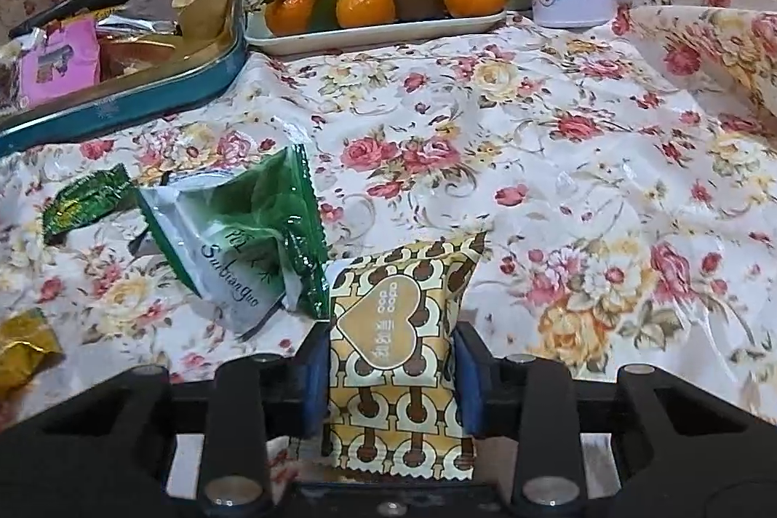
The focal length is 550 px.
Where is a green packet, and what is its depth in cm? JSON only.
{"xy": [242, 238], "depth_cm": 17.8}
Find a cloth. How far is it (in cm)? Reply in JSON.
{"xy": [715, 186], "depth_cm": 21.5}
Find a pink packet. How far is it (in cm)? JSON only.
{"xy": [60, 65], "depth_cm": 32.4}
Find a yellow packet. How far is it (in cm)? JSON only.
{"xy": [12, 353], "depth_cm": 17.2}
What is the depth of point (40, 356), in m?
0.18
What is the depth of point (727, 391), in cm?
14.6
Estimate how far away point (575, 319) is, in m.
0.18
